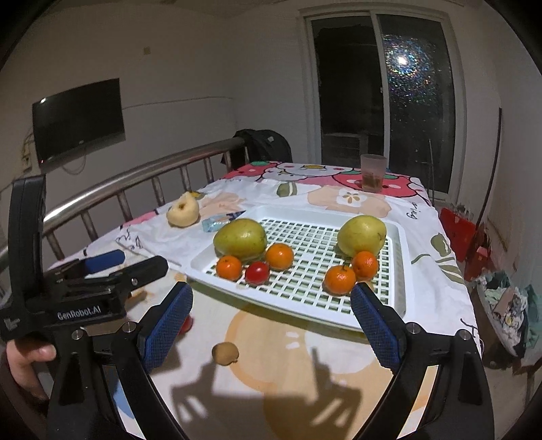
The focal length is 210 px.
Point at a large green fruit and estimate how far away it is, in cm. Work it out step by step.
Location: (243, 239)
Edges: (218, 230), (266, 246)
Size in the image = √((266 − 218)² + (246 − 230)²) = 51 px
True size ≈ 7.6 cm
Distance = focal length × true size / size in the image = 210 × 7.6 / 51 = 31.3 cm
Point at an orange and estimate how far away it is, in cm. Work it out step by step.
Location: (279, 256)
Edges: (265, 256), (293, 256)
Size in the image = 293 − 265 = 28 px
True size ≈ 4.0 cm
Distance = focal length × true size / size in the image = 210 × 4.0 / 28 = 30.0 cm
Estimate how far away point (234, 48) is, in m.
1.804
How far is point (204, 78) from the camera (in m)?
1.739
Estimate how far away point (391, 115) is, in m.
1.513
